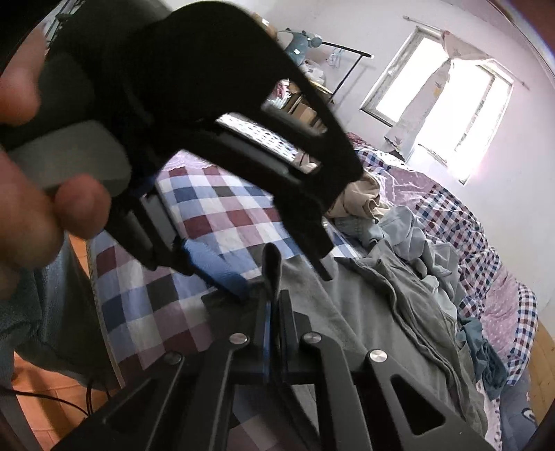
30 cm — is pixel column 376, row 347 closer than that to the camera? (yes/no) Yes
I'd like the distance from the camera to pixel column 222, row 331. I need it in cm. Roughly 13.3 cm.
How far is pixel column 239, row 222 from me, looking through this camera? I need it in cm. Depth: 21.3 cm.
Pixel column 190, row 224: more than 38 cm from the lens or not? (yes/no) No
